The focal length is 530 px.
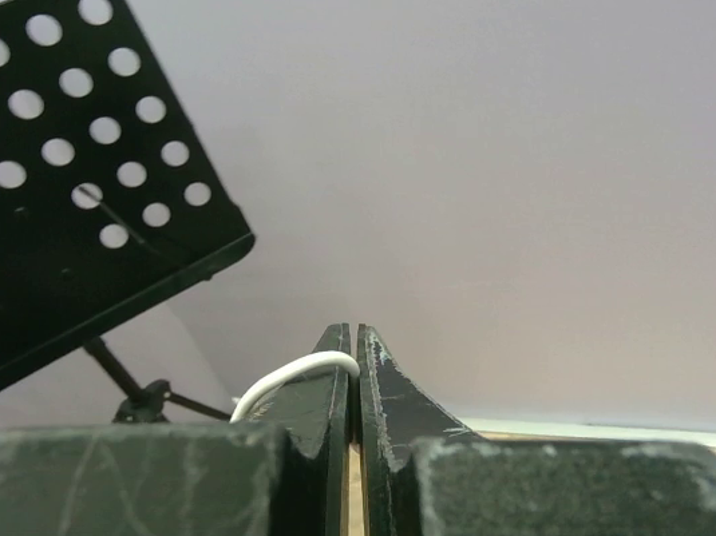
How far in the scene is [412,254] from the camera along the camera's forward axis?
0.672 metres

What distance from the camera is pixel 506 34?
487mm

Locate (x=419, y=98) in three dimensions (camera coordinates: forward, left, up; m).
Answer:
(0.551, -0.064, 0.178)

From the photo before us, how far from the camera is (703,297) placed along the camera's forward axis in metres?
0.563

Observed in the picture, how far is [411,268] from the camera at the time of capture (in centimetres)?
68.6

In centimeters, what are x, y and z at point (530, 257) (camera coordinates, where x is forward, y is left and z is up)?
(61.3, -20.1, 1.2)

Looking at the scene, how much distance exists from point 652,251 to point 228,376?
0.744 m

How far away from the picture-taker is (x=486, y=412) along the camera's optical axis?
2.597 ft

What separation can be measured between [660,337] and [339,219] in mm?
412

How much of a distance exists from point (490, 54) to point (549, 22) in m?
0.058

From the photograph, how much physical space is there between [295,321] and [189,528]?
0.808 metres

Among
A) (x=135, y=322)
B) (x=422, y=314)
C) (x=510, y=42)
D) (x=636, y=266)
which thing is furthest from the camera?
(x=135, y=322)

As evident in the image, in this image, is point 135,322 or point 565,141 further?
point 135,322

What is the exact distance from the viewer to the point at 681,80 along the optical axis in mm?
456

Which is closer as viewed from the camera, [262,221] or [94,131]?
[94,131]

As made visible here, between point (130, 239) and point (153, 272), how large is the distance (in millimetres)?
38

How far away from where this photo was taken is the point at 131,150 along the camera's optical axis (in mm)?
471

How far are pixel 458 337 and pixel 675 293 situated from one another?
26.9cm

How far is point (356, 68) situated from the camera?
0.559m

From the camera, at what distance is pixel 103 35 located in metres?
0.435

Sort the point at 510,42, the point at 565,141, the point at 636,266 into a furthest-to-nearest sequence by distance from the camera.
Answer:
the point at 636,266 > the point at 565,141 > the point at 510,42

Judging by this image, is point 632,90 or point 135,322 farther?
point 135,322

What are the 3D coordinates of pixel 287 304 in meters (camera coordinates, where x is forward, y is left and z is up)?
(0.813, 0.109, -0.056)
